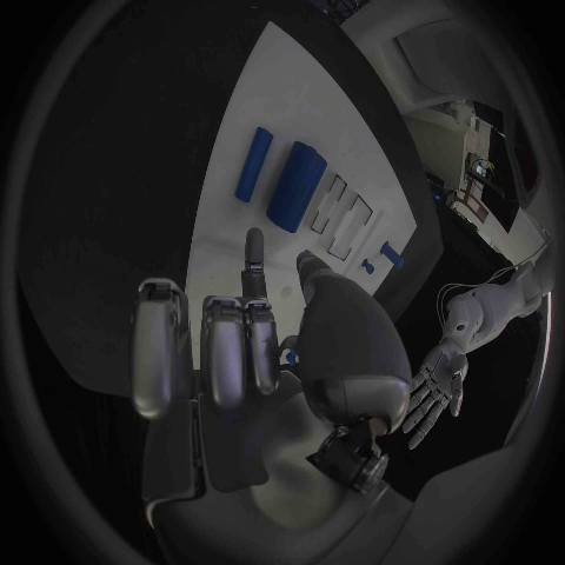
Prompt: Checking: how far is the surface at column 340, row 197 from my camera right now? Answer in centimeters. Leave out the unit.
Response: 15.8

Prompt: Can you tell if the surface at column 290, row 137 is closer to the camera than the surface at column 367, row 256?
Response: yes

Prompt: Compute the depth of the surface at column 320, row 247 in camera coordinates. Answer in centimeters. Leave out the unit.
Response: 19.8

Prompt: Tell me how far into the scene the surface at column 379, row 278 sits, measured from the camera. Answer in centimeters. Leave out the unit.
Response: 30.2

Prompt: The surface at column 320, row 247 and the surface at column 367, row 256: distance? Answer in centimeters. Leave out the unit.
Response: 10.5

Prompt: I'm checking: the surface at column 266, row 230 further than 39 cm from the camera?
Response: no

